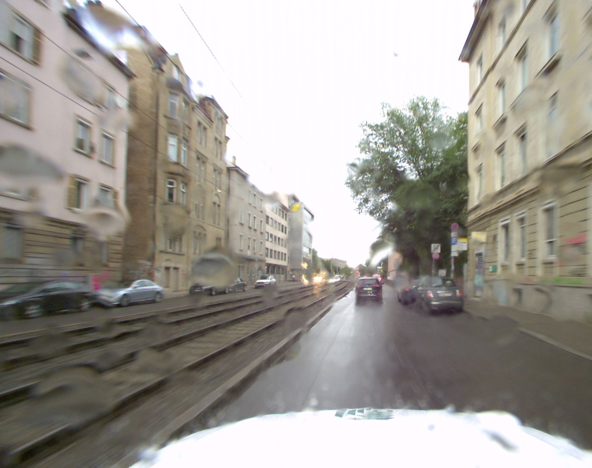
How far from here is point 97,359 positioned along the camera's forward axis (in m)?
6.98

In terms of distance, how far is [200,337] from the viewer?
9268 millimetres

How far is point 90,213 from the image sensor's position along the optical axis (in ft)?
78.8

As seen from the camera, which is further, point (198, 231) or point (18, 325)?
point (198, 231)

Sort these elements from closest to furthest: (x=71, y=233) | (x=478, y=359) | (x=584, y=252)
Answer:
1. (x=478, y=359)
2. (x=584, y=252)
3. (x=71, y=233)

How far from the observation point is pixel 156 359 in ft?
22.9

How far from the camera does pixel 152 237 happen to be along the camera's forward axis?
30065 mm

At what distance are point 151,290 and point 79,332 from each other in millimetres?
12796

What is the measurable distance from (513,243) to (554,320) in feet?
18.4

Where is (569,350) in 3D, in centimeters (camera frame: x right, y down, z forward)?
(530, 221, 588)

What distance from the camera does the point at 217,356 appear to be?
6.78 metres

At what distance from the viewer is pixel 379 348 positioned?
697 centimetres

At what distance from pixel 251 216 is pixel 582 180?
153 feet

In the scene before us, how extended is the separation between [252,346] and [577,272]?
9357 mm

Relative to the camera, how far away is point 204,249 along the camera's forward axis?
3865 centimetres

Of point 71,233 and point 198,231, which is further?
point 198,231

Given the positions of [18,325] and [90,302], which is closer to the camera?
[18,325]

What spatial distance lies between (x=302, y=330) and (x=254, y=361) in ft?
11.5

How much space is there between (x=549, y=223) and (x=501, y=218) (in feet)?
13.5

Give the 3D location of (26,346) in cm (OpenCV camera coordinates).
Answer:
(-568, 246, 857)

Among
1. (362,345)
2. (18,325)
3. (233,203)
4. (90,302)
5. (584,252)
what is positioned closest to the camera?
(362,345)

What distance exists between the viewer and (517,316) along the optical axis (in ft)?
33.4

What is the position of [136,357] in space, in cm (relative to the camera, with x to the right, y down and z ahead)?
(-287, 227, 696)
